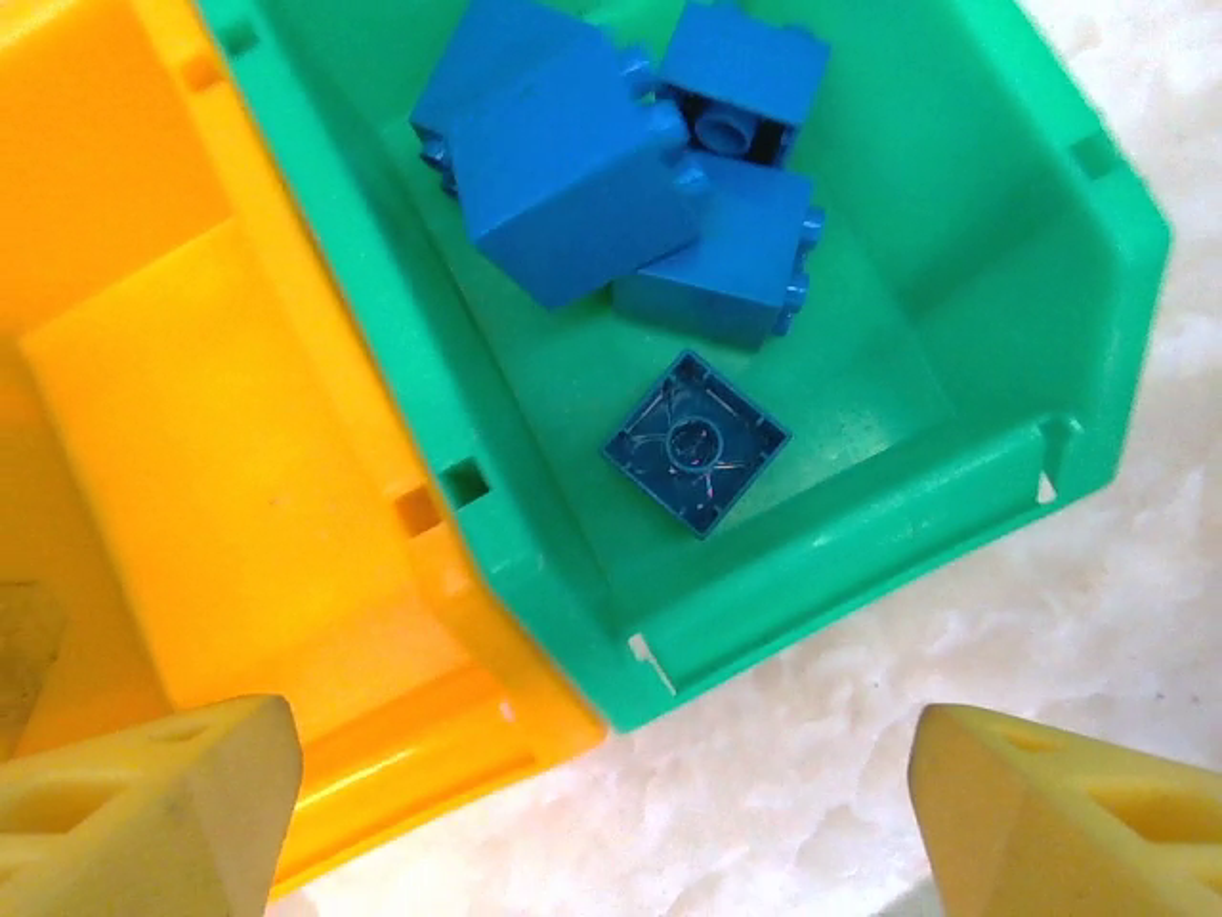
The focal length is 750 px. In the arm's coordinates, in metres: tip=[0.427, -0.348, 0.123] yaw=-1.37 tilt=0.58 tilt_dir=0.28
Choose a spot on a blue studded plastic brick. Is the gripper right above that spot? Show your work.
Blue studded plastic brick: at (697, 444)
Going straight down, the gripper lands at: (617, 676)
Error right in the image ≈ 0.017 m
Error up in the image ≈ 0.049 m
Image right, in the arm's axes = (cos(yaw), sin(yaw)) = (cos(-1.37), sin(-1.37)) = (0.199, -0.980)
Image up, in the arm's axes = (-sin(yaw), cos(yaw)) = (0.980, 0.199)
Move = error right × image right + error up × image up = 0.017 × (0.199, -0.980) + 0.049 × (0.980, 0.199) = (0.051, -0.007) m
Goal = tip + move = (0.427, -0.348) + (0.051, -0.007) = (0.478, -0.355) m
Distance to move = √(0.051² + (-0.007)²) = 0.051 m
Lined up (within 0.02 m)? 0.051 ≥ 0.02, so no
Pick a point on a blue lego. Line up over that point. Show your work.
Blue lego: at (745, 77)
Going straight down, the gripper lands at: (617, 676)
Error right in the image ≈ 0.025 m
Error up in the image ≈ 0.118 m
Image right, in the arm's axes = (cos(yaw), sin(yaw)) = (cos(-1.37), sin(-1.37)) = (0.199, -0.980)
Image up, in the arm's axes = (-sin(yaw), cos(yaw)) = (0.980, 0.199)
Move = error right × image right + error up × image up = 0.025 × (0.199, -0.980) + 0.118 × (0.980, 0.199) = (0.121, -0.001) m
Goal = tip + move = (0.427, -0.348) + (0.121, -0.001) = (0.548, -0.349) m
Distance to move = √(0.121² + (-0.001)²) = 0.121 m
Lined up before moving (within 0.02 m)? 0.121 ≥ 0.02, so no
